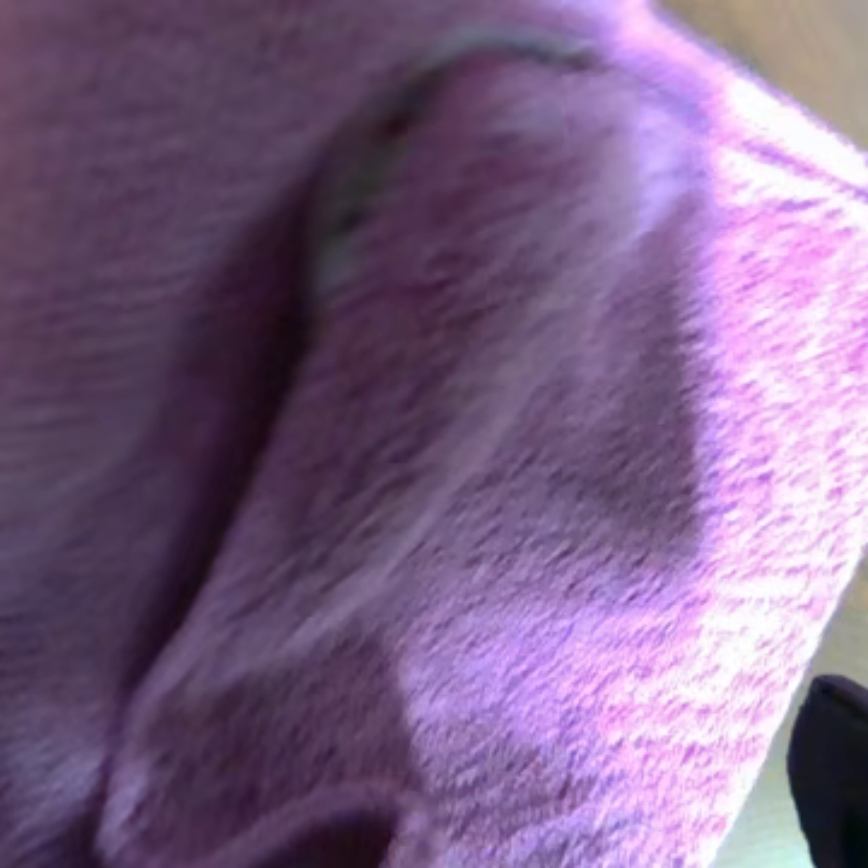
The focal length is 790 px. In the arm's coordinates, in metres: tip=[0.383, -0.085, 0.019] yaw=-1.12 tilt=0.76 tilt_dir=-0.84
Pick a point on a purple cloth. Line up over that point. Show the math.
Purple cloth: pixel (341, 526)
Spot straight below the gripper: (257, 612)
Error right in the image ≈ -0.006 m, ignoring height (the point only appears right of the landing spot because of the viewpoint)
Error up in the image ≈ 0.024 m
Image right, in the arm's axes = (cos(yaw), sin(yaw)) = (cos(-1.12), sin(-1.12)) = (0.436, -0.900)
Image up, in the arm's axes = (-sin(yaw), cos(yaw)) = (0.900, 0.436)
Move = error right · image right + error up · image up = -0.006 · (0.436, -0.900) + 0.024 · (0.900, 0.436) = (0.019, 0.016) m
Goal = tip + move = (0.383, -0.085) + (0.019, 0.016) = (0.402, -0.069) m
Distance to move = √(0.019² + 0.016²) = 0.025 m
Already lined up (within 0.02 m)? 0.025 ≥ 0.02, so no
